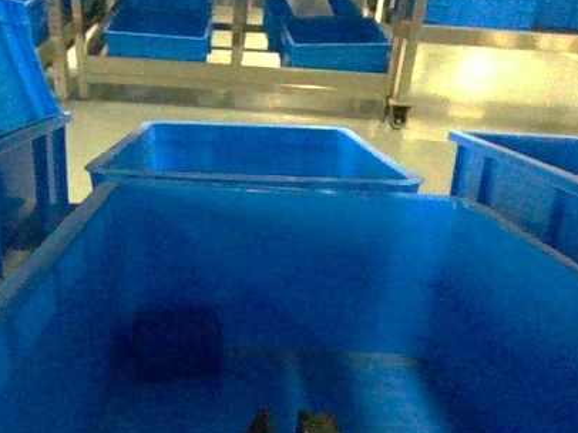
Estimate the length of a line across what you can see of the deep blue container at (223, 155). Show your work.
Actual size ≈ 32.2 cm
Endpoints: (104, 153), (389, 158)
Apparent size = √((389 - 104)² + (158 - 153)²) = 285 px
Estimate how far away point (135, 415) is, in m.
0.451
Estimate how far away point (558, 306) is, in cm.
34.9
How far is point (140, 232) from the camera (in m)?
0.506
